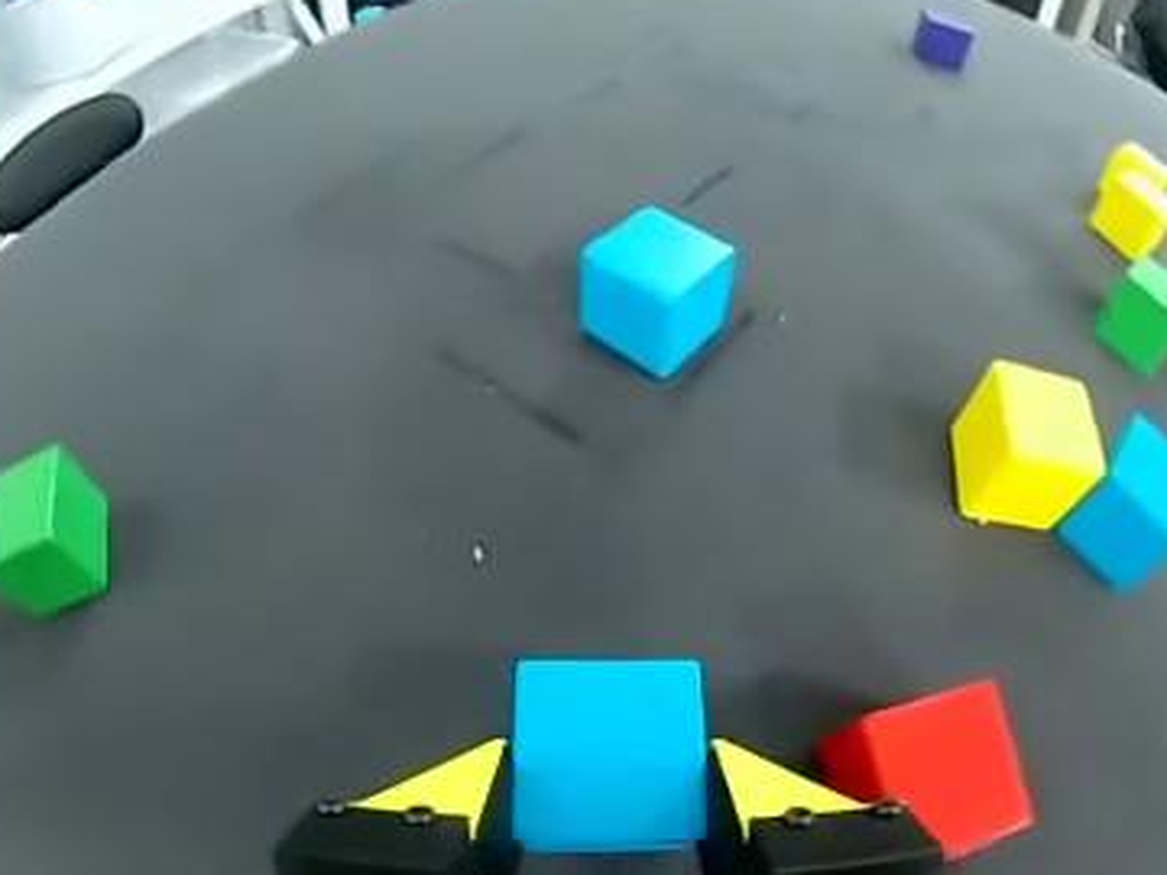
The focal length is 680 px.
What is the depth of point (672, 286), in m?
0.164
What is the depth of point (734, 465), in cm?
17.3
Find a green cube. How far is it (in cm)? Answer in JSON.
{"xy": [47, 510], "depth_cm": 12.9}
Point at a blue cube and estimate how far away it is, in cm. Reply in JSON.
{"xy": [659, 273], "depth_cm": 16.7}
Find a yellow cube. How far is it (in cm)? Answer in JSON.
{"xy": [1025, 442], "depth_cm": 14.0}
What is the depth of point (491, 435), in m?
0.176
